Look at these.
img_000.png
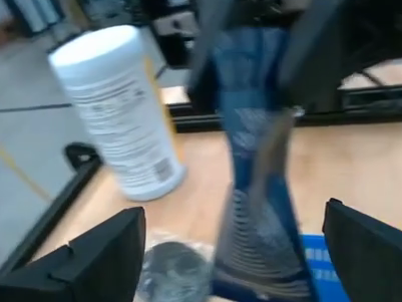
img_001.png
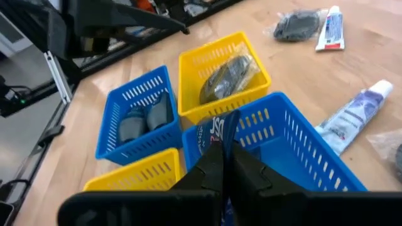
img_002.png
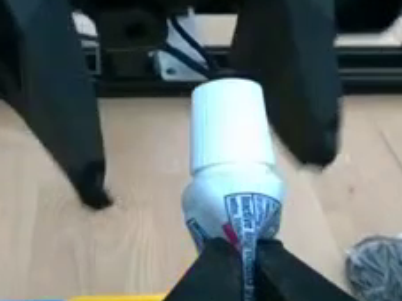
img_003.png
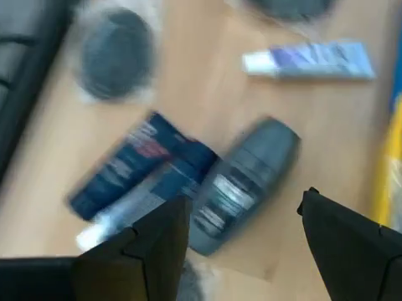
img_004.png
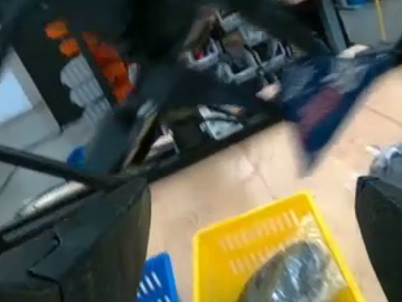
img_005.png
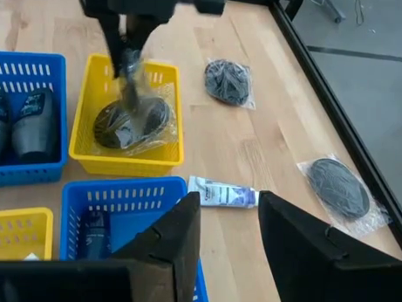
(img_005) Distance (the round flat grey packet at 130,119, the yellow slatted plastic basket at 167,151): 0.05 metres
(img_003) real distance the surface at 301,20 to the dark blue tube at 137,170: 0.19 metres
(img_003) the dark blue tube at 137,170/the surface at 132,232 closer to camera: the surface at 132,232
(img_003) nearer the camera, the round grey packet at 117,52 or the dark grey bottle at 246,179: the dark grey bottle
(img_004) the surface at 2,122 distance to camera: 5.11 metres
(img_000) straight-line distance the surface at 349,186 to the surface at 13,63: 5.48 metres
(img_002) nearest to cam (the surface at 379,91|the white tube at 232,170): the white tube at 232,170
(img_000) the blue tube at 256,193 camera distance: 0.10 metres
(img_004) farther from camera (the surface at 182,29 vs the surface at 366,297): the surface at 366,297
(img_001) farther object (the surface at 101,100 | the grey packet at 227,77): the surface at 101,100
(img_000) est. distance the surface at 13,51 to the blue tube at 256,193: 6.19 metres
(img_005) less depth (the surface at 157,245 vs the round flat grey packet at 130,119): the surface at 157,245
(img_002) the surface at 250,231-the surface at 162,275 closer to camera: the surface at 250,231
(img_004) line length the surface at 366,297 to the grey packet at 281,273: 0.07 metres
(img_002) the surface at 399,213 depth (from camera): 0.49 metres
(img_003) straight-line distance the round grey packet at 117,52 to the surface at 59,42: 0.07 metres
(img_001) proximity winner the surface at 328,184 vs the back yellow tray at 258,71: the surface at 328,184
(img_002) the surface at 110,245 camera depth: 0.43 metres
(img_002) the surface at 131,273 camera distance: 0.41 metres
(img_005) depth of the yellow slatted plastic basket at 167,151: 0.32 metres
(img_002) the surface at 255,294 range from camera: 0.09 metres
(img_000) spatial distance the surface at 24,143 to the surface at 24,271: 3.00 metres
